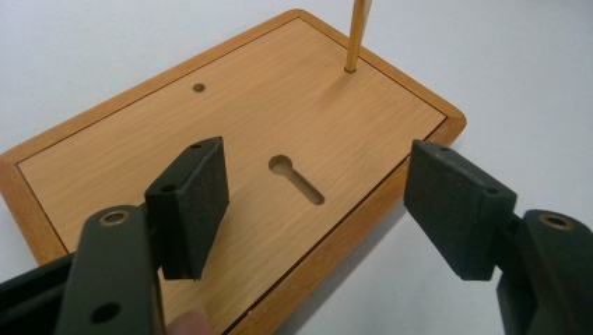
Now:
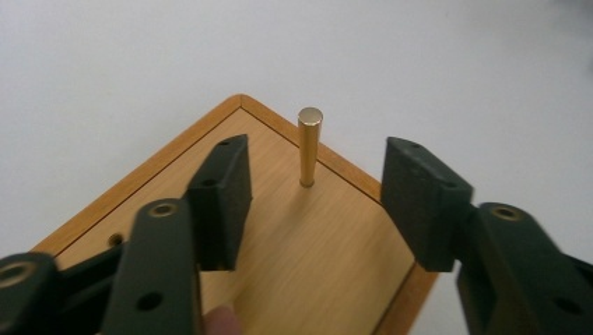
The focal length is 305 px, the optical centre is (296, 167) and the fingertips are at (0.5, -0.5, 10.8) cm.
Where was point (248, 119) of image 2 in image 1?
[303, 26]
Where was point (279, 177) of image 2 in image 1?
[326, 64]
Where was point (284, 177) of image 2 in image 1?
[331, 65]
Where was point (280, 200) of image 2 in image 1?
[327, 78]
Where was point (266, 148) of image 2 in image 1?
[317, 45]
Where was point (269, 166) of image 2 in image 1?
[317, 58]
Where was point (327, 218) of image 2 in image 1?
[364, 93]
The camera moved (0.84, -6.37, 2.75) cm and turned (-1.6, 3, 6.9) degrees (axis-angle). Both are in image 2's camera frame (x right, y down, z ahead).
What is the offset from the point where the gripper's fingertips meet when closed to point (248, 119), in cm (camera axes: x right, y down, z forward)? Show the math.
Same point in image 1: (303, 26)
Lens distortion: small
Corrected for the turn = (303, 26) rotated by (1.6, -3, -6.9) degrees = (269, 16)
Disparity in y = 16 - 119 = -103 px
Pixels from centre = 16 - 167 = -151 px
Depth = (focal length · move down - pixels from centre · move ahead) / disparity = (305 · (-6.37) - (-151) · 2.75) / (-103) = (-1942.85 - (-415.25)) / (-103) = -1527.6 / (-103) = 14.8 cm
Right of the camera = (x - centre x) · depth / focal length = (248 - 296) · 14.8 / 305 = -2.3 cm
Down from the camera = (y - centre y) · depth / focal length = (119 - 167) · 14.8 / 305 = -2.3 cm
Offset = (right, down, depth) - fingertips = (-2.3, -2.3, 14.8) - (0.5, -0.5, 10.8) = (-2.8, -1.8, 4.0) cm
Between the fingers? no
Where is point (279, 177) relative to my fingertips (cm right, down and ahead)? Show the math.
Same point in image 1: (326, 64)
Lens distortion: small
Corrected for the turn = (326, 64) rotated by (1.6, -3, -6.9) degrees = (297, 53)
Disparity in y = 53 - 177 = -124 px
Pixels from centre = 53 - 167 = -114 px
Depth = (focal length · move down - pixels from centre · move ahead) / disparity = (305 · (-6.37) - (-114) · 2.75) / (-124) = (-1942.85 - (-313.5)) / (-124) = -1629.35 / (-124) = 13.1 cm
Right of the camera = (x - centre x) · depth / focal length = (279 - 296) · 13.1 / 305 = -0.7 cm
Down from the camera = (y - centre y) · depth / focal length = (177 - 167) · 13.1 / 305 = 0.4 cm
Offset = (right, down, depth) - fingertips = (-0.7, 0.4, 13.1) - (0.5, -0.5, 10.8) = (-1.2, 0.9, 2.3) cm
Between the fingers? no
